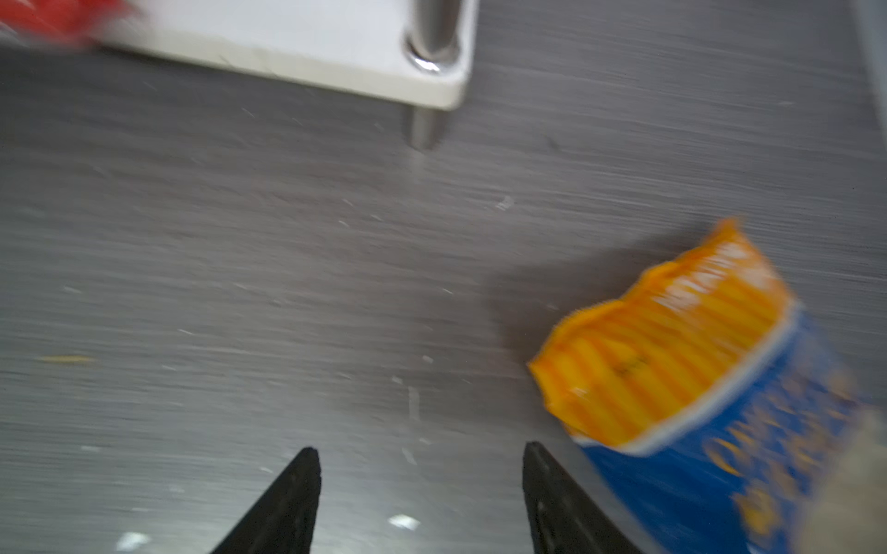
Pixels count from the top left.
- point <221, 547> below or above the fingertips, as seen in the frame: Below.
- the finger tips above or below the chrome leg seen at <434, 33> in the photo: Below.
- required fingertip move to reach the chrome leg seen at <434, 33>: Right: 0.1 centimetres, up: 11.8 centimetres, forward: 10.7 centimetres.
